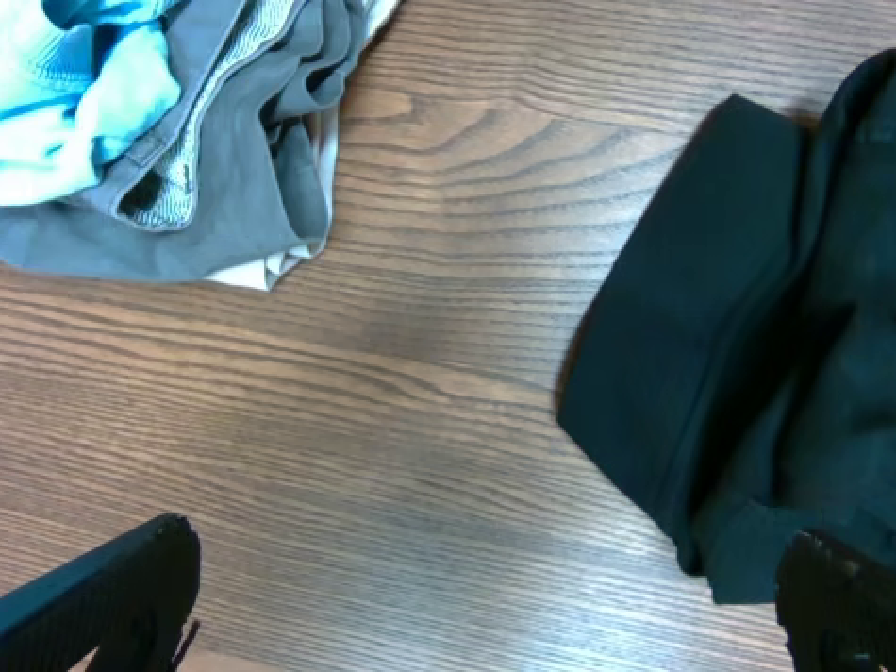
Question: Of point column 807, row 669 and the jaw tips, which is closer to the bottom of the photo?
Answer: point column 807, row 669

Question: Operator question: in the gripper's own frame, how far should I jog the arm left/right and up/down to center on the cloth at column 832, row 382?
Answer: 120 mm right; 37 mm down

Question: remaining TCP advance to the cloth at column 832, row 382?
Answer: 114 mm

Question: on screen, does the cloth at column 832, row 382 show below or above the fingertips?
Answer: above

